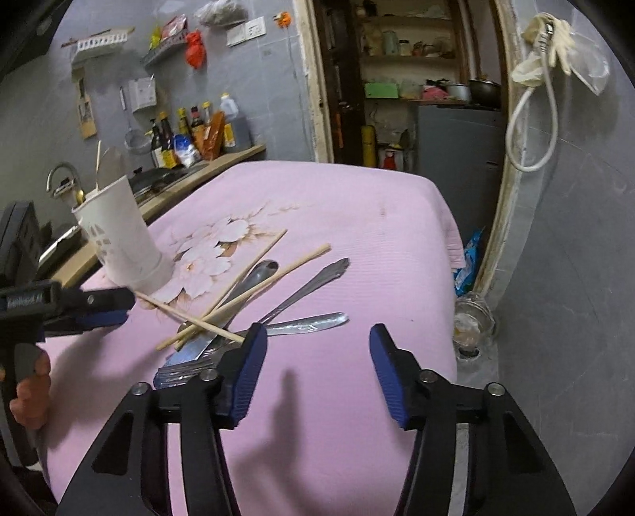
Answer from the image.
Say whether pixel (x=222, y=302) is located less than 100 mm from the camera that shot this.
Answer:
no
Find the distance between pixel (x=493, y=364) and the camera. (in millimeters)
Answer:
728
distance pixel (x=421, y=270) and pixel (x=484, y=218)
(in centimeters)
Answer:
117.0
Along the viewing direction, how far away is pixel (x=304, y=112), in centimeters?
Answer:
74.6
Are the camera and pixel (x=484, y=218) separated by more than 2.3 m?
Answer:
no
